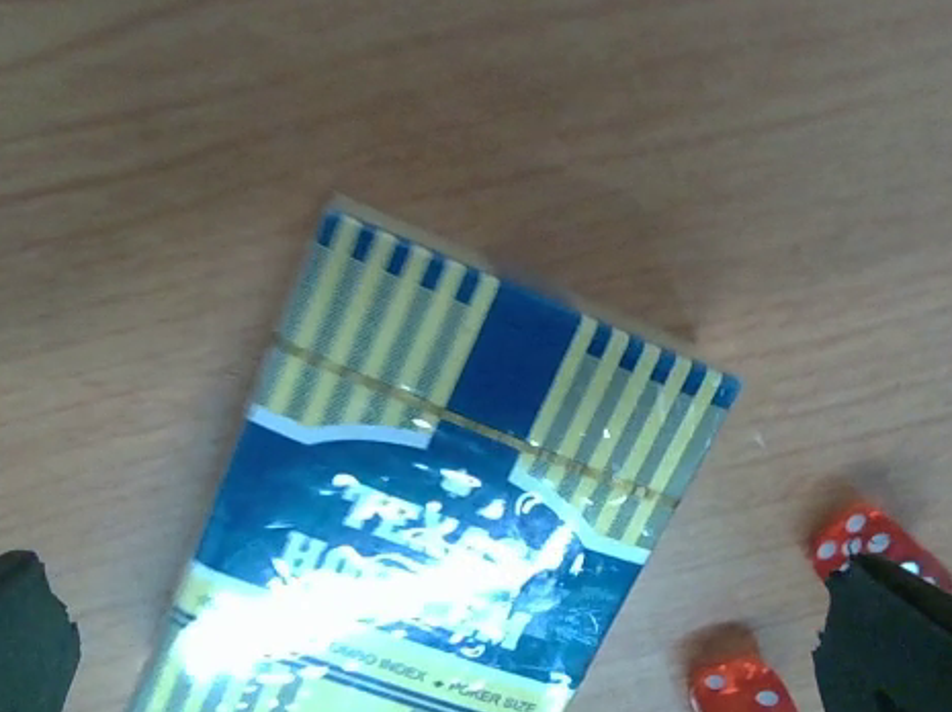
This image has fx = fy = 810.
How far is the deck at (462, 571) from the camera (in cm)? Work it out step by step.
True span ≈ 6.4 cm
Opposite edges: (226, 469), (607, 635)
Span in the image = √((607 - 226)² + (635 - 469)²) = 416 px
Distance from the camera = focal length · true span / span in the image = 810 · 6.4 / 416 = 12.5 cm
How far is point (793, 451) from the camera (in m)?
0.141
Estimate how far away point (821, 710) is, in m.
0.155
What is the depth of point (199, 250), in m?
0.127
